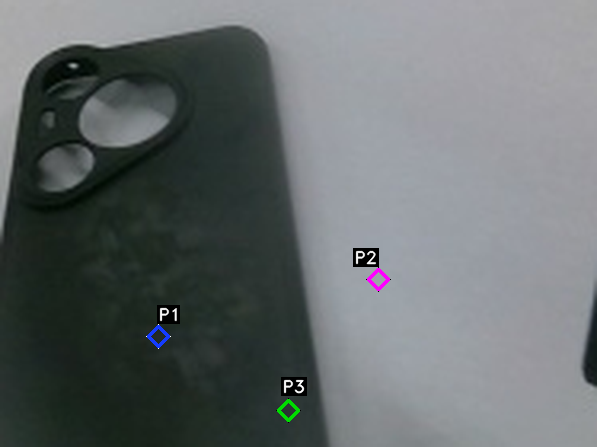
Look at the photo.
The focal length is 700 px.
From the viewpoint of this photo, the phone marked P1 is 6.2 inches away.
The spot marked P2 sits 6.9 inches from the camera.
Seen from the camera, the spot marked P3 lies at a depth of 5.8 inches.
